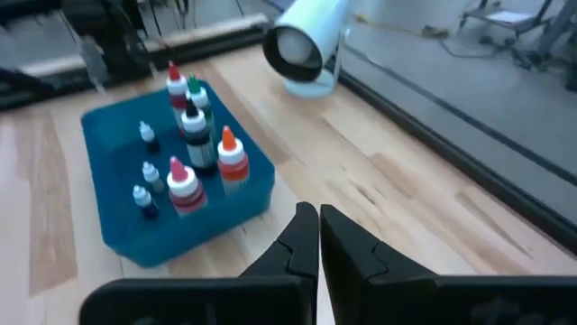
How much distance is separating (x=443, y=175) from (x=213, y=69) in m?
0.49

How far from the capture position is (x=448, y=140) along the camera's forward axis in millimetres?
442

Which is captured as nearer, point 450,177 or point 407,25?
point 450,177

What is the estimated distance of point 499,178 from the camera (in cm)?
39.1

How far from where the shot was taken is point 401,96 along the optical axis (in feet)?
7.18

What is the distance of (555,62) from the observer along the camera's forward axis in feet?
7.33

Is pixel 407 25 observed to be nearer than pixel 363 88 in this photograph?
No

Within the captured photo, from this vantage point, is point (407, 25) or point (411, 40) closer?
point (411, 40)

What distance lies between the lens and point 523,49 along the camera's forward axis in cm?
248.9

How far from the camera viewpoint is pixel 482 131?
6.172 ft

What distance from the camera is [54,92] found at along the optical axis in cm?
54.6

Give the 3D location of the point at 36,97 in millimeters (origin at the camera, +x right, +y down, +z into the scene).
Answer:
(-470, -125, 537)

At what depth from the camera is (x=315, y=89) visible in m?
0.55

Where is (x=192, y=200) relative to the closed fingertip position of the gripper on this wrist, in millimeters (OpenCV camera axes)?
(-108, 18, 183)

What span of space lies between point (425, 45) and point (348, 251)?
3099 mm

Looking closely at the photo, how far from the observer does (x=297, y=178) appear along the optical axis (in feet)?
1.36

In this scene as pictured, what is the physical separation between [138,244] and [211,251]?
8.7 centimetres

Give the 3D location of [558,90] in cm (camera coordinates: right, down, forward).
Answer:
(197.7, -54.2, 212.3)

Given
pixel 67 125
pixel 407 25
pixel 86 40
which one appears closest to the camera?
pixel 67 125

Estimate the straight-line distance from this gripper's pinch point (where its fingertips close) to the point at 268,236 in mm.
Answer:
255

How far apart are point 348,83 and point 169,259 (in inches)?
17.23

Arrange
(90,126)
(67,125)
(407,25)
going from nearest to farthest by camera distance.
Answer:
(90,126) < (67,125) < (407,25)

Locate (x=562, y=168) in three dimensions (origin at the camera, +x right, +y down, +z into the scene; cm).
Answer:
(150.5, 2.1, 159.4)

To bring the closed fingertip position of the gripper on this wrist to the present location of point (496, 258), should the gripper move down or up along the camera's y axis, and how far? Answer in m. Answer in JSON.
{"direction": "down", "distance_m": 0.089}

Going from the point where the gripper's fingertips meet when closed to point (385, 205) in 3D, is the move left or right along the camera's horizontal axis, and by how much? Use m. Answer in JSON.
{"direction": "right", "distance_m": 0.115}

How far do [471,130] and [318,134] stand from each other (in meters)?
1.82

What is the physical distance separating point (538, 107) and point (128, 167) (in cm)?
252.7
